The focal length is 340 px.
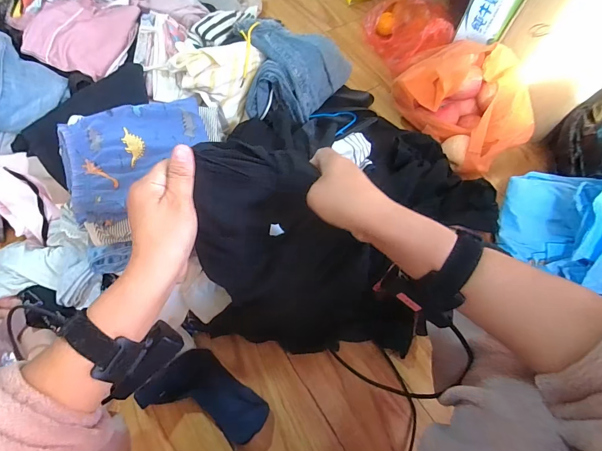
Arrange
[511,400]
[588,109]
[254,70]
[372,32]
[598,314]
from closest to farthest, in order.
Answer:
[598,314]
[511,400]
[254,70]
[588,109]
[372,32]

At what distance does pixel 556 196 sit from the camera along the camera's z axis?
69.3 cm

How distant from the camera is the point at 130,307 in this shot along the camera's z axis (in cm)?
26.7

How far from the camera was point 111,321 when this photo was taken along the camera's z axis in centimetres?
26.0

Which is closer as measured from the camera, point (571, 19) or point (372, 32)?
point (571, 19)

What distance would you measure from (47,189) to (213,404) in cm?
49.1

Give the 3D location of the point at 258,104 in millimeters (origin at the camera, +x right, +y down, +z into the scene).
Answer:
(-87, -246, 684)

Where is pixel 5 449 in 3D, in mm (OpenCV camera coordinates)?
(-182, 138, 204)

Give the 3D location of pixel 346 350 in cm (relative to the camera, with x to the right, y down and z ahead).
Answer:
(8.0, 22.4, 62.3)

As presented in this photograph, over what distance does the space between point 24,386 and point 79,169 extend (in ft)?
1.04

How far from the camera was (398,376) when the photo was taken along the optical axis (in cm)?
61.2

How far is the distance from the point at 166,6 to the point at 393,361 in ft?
2.91

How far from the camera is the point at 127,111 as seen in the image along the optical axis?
49.7cm

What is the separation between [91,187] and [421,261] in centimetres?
42.9

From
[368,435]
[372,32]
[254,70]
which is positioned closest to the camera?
[368,435]

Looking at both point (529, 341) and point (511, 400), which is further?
point (511, 400)

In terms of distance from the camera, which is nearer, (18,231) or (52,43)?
(18,231)

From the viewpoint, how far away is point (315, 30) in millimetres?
1058

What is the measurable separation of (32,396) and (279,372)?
0.43 m

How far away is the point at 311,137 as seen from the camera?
64.8 centimetres

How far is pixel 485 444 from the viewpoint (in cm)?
28.1

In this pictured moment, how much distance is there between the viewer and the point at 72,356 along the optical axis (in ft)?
0.82

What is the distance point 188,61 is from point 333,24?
62.1 cm
